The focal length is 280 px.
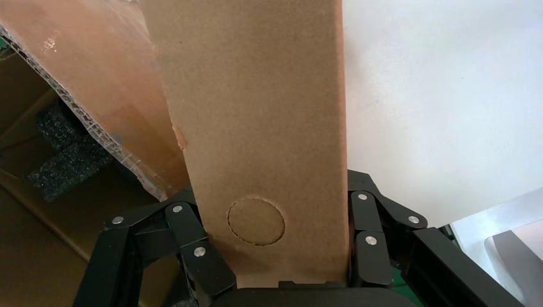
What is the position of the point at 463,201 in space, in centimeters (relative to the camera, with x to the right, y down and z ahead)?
(25.7, 6.0, 37.1)

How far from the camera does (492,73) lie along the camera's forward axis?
0.982 ft

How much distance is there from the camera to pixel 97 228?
1.362ft

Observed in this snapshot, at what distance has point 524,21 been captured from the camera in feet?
0.906

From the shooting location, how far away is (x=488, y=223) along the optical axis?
750mm

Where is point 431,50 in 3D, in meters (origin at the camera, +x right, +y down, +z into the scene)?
(0.169, -0.112, 0.292)

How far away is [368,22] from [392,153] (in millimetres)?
159

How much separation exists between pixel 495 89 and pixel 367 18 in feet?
0.550

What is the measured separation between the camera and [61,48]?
0.463 ft

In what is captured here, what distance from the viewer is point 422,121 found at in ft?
1.076

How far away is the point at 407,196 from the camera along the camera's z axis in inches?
14.74

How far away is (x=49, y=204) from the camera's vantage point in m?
0.373

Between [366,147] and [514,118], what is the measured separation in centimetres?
16.9

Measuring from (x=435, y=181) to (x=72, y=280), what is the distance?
1.643 feet

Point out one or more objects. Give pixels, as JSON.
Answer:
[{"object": "box", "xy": [256, 128]}]
